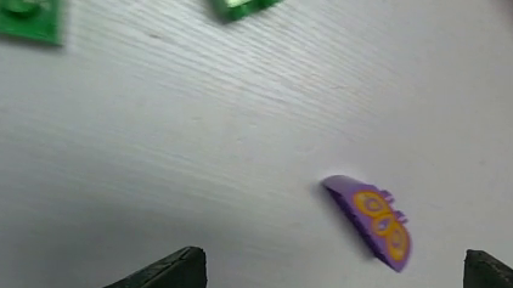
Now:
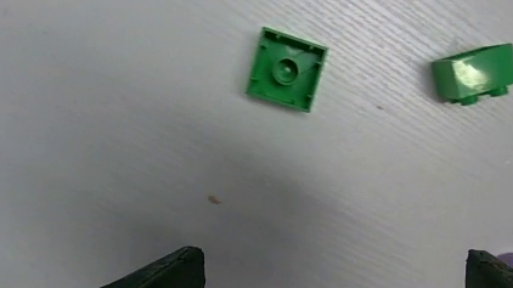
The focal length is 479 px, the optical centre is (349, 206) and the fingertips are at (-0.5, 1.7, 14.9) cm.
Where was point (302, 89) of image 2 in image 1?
[47, 19]
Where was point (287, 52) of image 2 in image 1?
out of view
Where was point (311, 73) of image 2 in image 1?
out of view
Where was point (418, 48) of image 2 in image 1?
out of view
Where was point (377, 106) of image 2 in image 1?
[150, 35]
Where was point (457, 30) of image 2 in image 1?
out of view
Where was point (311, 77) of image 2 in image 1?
[52, 1]
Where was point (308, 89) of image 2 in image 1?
[52, 17]
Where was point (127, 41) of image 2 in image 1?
out of view
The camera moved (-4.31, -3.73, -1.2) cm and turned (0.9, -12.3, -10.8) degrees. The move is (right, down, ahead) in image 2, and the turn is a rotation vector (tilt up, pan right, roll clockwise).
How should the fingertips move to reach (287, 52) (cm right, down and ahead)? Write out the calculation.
Same point in image 1: out of view, so can't triangulate
Depth ≈ 22.8 cm
Right of the camera = (x - centre x) · depth / focal length = (287 - 349) · 22.8 / 479 = -3.0 cm
Down from the camera = (y - centre y) · depth / focal length = (52 - 206) · 22.8 / 479 = -7.3 cm
From the fingertips = (right, down, depth) - fingertips = (-3.0, -7.3, 22.8) - (-0.5, 1.7, 14.9) = (-2.5, -9.0, 7.9) cm
Would the fingertips close on that exact spot? no
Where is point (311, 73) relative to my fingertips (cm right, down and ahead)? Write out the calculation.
Same point in image 1: out of view, so can't triangulate
Depth ≈ 23.0 cm
Right of the camera = (x - centre x) · depth / focal length = (311 - 349) · 23.0 / 479 = -1.8 cm
Down from the camera = (y - centre y) · depth / focal length = (73 - 206) · 23.0 / 479 = -6.4 cm
From the fingertips = (right, down, depth) - fingertips = (-1.8, -6.4, 23.0) - (-0.5, 1.7, 14.9) = (-1.3, -8.1, 8.1) cm
Would the fingertips close on that exact spot? no
